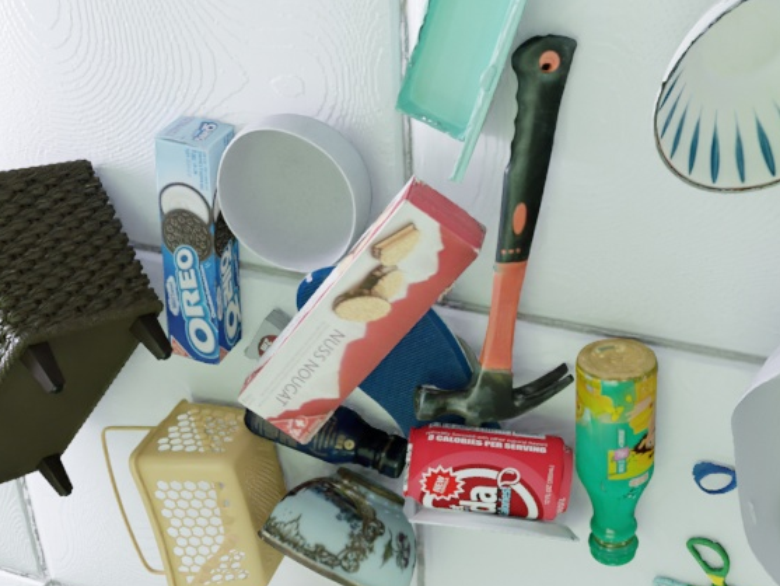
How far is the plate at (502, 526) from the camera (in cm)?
116.9
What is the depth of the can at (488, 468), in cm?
112.7
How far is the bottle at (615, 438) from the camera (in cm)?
110.9
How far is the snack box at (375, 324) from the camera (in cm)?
105.4
